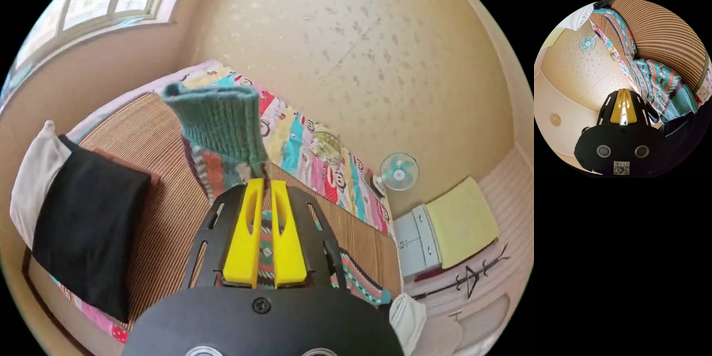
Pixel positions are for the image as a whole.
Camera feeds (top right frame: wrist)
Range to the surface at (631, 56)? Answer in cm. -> 24.0 cm or so.
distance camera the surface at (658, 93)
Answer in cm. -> About 24.8 cm from the camera.
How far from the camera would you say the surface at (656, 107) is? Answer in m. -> 0.374 m.
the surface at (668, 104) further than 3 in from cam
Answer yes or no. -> Yes
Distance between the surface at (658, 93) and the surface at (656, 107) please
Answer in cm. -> Roughly 19.7 cm in a straight line.
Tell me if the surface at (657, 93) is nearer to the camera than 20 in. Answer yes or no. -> Yes
